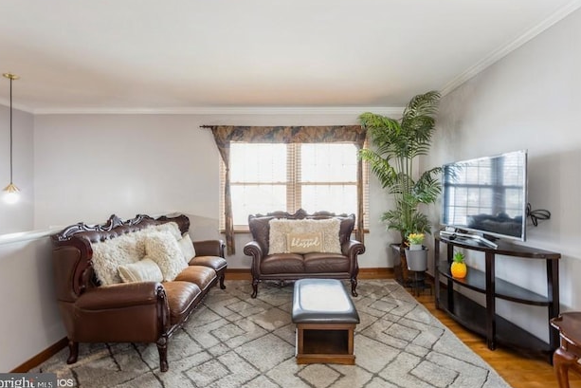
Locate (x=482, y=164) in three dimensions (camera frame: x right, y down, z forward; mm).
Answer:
(1827, -280, 2646)

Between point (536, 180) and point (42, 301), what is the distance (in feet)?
13.9

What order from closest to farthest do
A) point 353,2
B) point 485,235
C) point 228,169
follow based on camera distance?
1. point 353,2
2. point 485,235
3. point 228,169

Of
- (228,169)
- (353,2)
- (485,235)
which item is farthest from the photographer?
(228,169)

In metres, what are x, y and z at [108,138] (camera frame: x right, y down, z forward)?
(-2.93, -0.90, 4.58)

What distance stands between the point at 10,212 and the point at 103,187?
125cm

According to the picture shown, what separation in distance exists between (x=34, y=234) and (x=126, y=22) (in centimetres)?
182

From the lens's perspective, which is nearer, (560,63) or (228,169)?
(560,63)

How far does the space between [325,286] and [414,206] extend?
201 cm

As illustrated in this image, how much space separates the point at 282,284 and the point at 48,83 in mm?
3927

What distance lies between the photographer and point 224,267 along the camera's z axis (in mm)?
3665

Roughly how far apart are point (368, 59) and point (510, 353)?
2921 mm

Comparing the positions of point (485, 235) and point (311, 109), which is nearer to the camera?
point (485, 235)

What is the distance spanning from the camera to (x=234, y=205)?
463 centimetres

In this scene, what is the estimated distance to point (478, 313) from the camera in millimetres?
2839

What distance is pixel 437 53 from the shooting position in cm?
275

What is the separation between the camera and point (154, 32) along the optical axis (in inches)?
93.4

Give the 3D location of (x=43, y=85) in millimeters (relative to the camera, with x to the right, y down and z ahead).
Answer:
(-3112, -1361, 3583)

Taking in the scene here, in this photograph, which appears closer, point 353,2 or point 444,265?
point 353,2

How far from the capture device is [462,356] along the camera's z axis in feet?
7.41

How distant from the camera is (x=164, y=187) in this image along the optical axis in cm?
458

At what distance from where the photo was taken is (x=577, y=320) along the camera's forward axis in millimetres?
1684

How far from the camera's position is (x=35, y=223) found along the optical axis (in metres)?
4.62
